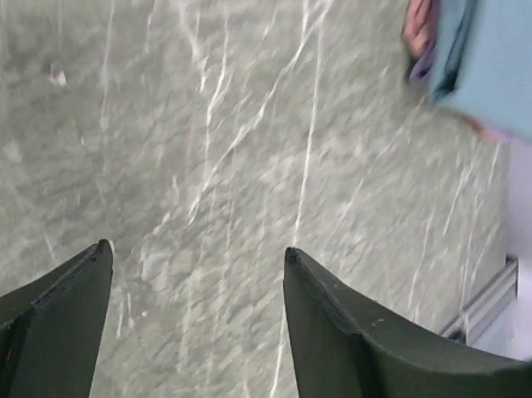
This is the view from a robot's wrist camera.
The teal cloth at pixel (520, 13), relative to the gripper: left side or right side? To center on the teal cloth at pixel (520, 13), the arm must translate right.
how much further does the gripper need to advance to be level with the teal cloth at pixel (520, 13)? Ignoring sideways offset, the teal cloth at pixel (520, 13) is ahead of the fingertips along the gripper's pointing direction by 327 mm.
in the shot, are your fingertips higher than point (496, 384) Yes.
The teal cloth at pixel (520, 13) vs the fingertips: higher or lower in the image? The teal cloth at pixel (520, 13) is higher in the image.
